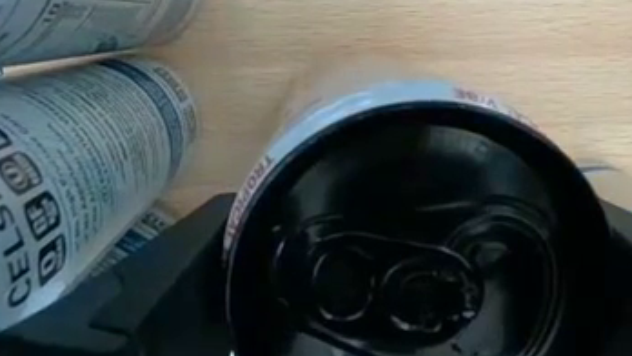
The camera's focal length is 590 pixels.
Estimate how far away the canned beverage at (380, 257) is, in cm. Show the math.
True size: about 5.6 cm
Edges: (227, 257), (605, 257)
Size in the image = 605 - 227 = 378 px
Depth = focal length * true size / size in the image = 590 * 5.6 / 378 = 8.7 cm
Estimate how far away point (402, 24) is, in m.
0.23
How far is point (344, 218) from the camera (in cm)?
8.3
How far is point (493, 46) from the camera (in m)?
0.23
